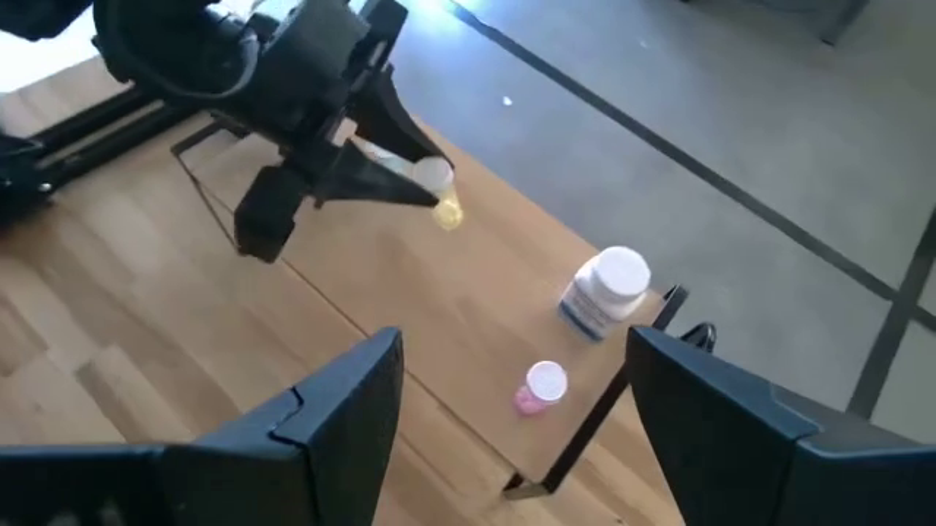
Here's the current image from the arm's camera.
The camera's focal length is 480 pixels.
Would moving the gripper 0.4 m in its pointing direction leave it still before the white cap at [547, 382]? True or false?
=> False
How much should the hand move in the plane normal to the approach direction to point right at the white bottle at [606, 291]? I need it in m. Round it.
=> It's 0.08 m to the right and 0.08 m down in the gripper's frame.
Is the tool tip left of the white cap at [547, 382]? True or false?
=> True
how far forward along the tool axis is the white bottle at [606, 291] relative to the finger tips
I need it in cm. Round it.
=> 20 cm from the fingertips.
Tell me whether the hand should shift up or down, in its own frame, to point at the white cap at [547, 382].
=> For pointing at the white cap at [547, 382], the required vertical shift in the gripper's frame is down.
